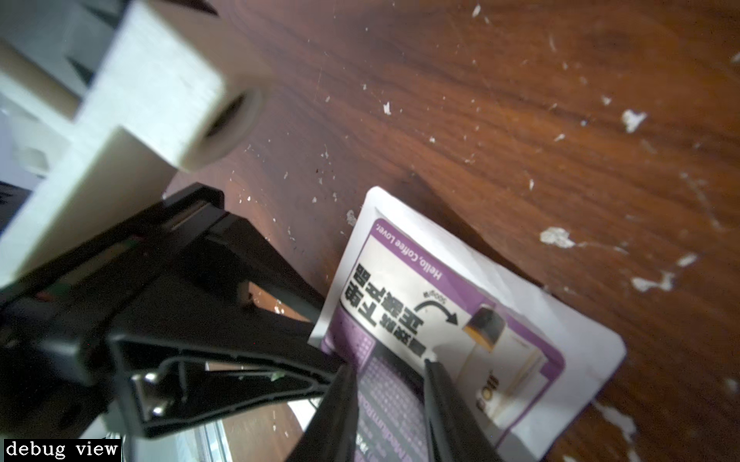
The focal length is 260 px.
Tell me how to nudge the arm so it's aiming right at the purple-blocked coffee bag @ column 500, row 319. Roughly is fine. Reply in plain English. The alignment correction needed for the purple-blocked coffee bag @ column 500, row 319 in the gripper's frame is 44 mm right and 20 mm up.
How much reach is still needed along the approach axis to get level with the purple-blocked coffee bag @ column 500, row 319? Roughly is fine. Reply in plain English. In the gripper's forward direction, the gap from the tips to the purple-blocked coffee bag @ column 500, row 319 measures 8 mm.
